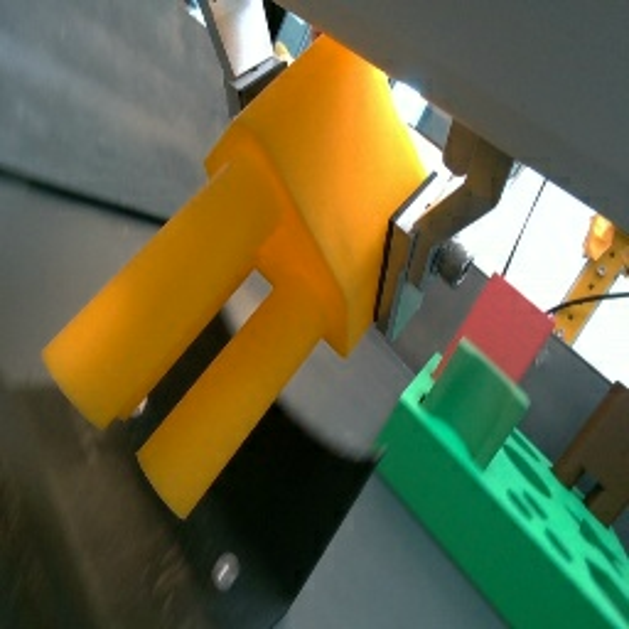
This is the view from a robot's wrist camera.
Could you estimate how far the surface at 436,426 is from the camera (centimetres)?
Answer: ~29.8 cm
In terms of depth, which comes first from the camera: the surface at 364,101 or the surface at 92,264?
Answer: The surface at 364,101
I'm trying to figure out if the surface at 465,195 or the surface at 517,578 is closer to the camera. Which?
Answer: The surface at 465,195
What's the distance to the surface at 141,229 from the camera position (centimetres)?
Answer: ~35.2 cm
